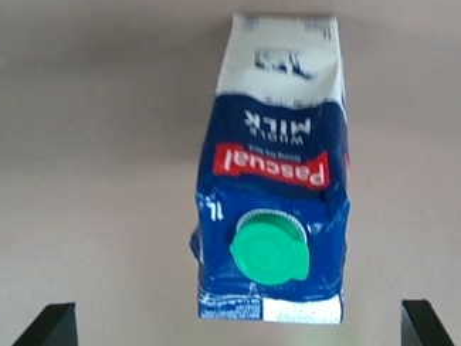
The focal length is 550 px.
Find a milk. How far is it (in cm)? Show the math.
Location: (273, 192)
Opposite edges: (198, 164), (347, 171)
Size in pixels = √((347 − 198)² + (171 − 164)²) = 149 px
True size ≈ 7.2 cm
Distance from the camera = focal length × true size / size in pixels = 550 × 7.2 / 149 = 26.6 cm
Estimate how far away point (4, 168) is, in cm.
47.2
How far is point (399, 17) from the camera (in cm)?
39.6
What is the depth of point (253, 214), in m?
0.25
